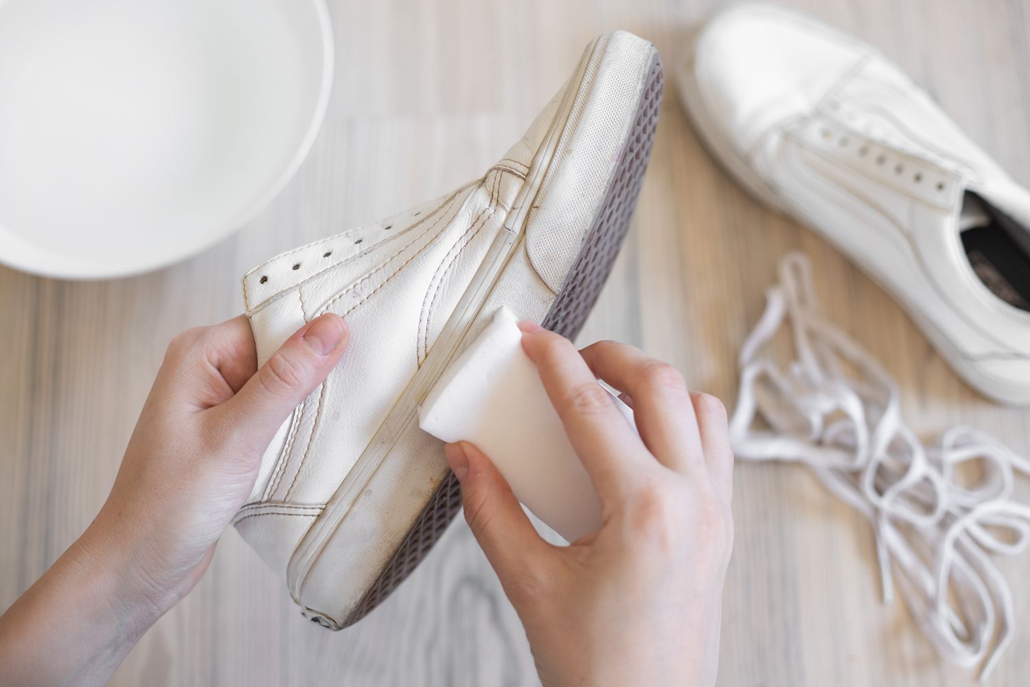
What would the shoe sole at <463, 319> measure tip to tip?
254 mm
need width of the white leather sneaker at <428, 317>
108 mm
how big is the white leather sneaker at <428, 317> lengthwise
246 mm
What's the overall length of the rubber sole at <558, 323>?
260 mm
